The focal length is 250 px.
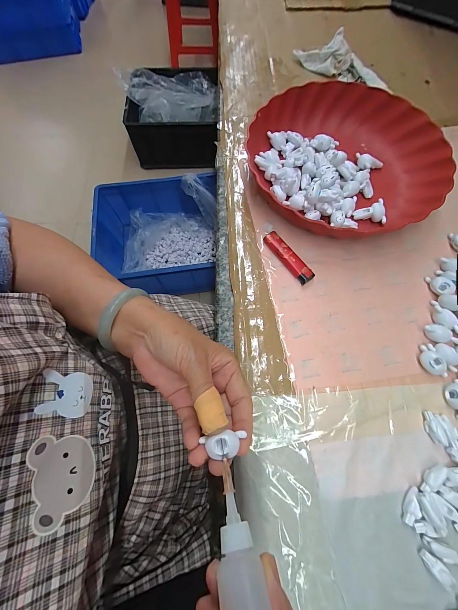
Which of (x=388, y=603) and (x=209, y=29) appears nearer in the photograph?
(x=388, y=603)

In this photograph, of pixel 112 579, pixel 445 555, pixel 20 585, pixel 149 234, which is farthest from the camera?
pixel 149 234

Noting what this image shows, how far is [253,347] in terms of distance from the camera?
10.43 inches

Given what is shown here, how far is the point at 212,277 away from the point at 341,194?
24.98 inches

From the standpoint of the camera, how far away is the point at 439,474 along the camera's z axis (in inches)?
8.45

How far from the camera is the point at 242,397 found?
210mm

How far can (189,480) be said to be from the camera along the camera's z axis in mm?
317

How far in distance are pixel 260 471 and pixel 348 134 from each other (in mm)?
484

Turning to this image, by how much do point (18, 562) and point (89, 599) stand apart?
79mm

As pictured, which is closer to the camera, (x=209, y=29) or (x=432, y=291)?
(x=432, y=291)

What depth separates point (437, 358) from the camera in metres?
0.246

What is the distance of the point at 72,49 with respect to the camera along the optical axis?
6.158 ft

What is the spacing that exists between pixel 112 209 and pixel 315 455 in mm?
1175

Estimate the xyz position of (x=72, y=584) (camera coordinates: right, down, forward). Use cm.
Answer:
(-9.1, 16.3, 14.6)

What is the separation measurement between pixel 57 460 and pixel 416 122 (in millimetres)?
538

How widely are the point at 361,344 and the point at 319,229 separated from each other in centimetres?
13.5

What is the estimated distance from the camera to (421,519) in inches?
8.24

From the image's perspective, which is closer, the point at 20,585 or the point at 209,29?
the point at 20,585

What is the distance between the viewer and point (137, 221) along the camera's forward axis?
1.062 meters

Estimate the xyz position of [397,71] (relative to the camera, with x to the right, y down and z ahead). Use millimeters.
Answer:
(311, -431, 447)

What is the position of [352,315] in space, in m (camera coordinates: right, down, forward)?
(0.140, 0.012, 0.277)

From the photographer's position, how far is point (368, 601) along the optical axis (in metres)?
0.199

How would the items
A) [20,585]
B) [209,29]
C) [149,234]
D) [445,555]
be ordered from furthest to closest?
1. [209,29]
2. [149,234]
3. [445,555]
4. [20,585]
